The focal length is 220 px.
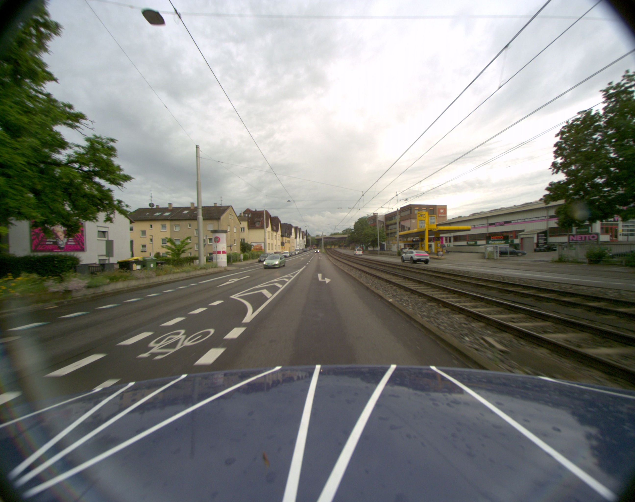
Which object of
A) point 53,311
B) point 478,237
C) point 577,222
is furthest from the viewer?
point 478,237

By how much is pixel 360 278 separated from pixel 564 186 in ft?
52.0

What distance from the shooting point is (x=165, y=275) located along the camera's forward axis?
1436cm

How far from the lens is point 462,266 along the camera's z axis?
2309cm

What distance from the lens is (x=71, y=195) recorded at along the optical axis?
12.2 metres

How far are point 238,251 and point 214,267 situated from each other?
29.5m

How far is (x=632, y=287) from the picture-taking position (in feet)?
31.7

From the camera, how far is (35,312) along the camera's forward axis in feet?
23.6

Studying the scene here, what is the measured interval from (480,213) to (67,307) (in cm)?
8592

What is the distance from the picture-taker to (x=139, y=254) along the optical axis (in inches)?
1669

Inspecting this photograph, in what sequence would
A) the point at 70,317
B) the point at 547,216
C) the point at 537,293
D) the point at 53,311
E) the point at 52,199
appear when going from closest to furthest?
the point at 70,317, the point at 53,311, the point at 537,293, the point at 52,199, the point at 547,216

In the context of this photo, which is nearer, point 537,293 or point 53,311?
point 53,311

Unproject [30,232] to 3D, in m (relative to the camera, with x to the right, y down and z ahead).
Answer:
(-20.24, -1.45, 15.67)

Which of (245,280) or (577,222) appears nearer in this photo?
(245,280)

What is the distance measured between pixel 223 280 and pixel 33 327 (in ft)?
29.6

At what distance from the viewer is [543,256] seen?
32.1 metres

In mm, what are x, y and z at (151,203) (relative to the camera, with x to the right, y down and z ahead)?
(-35282, -10565, 46876)

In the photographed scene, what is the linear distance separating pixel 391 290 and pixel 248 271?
15.1m

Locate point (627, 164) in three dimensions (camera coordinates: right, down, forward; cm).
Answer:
(1869, -538, 1351)

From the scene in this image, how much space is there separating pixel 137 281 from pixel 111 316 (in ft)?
20.4

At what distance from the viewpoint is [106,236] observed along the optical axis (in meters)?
21.7

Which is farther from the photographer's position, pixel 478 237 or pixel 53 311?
pixel 478 237

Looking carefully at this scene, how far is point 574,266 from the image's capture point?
1958 cm
